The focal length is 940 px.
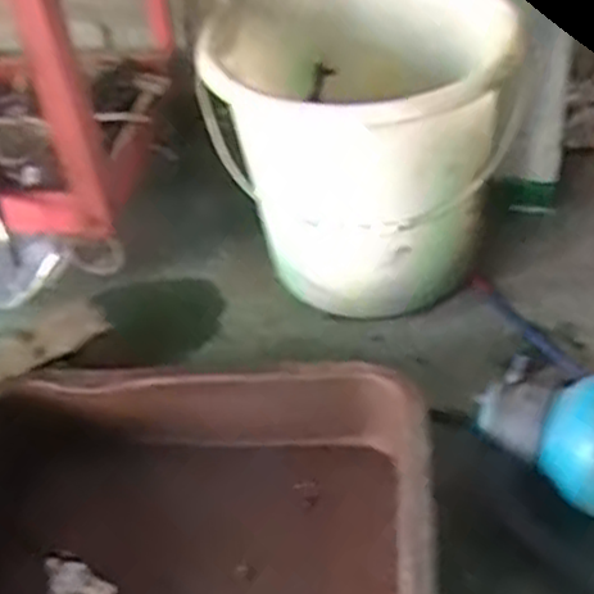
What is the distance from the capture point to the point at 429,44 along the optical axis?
3.883 feet

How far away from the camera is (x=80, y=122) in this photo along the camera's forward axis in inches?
39.28

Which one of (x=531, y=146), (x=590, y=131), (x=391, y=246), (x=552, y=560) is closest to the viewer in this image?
(x=552, y=560)

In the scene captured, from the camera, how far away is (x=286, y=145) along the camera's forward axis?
1003 mm

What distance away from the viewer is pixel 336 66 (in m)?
1.150

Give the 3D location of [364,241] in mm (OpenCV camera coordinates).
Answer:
(72, -58, 991)

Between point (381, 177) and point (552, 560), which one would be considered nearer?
point (552, 560)

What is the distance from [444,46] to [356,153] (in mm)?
332

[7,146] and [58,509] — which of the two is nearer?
[58,509]

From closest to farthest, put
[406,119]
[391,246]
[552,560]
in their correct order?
[552,560]
[406,119]
[391,246]

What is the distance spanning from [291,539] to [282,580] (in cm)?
4.1

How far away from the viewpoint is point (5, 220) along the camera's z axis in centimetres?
108.6

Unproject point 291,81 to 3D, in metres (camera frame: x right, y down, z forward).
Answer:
(-0.006, -0.260, 1.153)

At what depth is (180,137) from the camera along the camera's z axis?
4.293 ft

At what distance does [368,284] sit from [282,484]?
0.848 feet

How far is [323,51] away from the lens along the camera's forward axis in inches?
44.88

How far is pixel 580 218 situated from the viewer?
1.225 metres

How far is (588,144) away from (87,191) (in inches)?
26.07

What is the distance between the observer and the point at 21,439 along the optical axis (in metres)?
0.900

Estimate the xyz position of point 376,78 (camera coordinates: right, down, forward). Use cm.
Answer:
(10.0, -27.3, 119.2)

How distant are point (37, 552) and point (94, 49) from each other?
760 mm

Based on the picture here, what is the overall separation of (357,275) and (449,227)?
116 millimetres

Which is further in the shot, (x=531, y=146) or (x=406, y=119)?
(x=531, y=146)
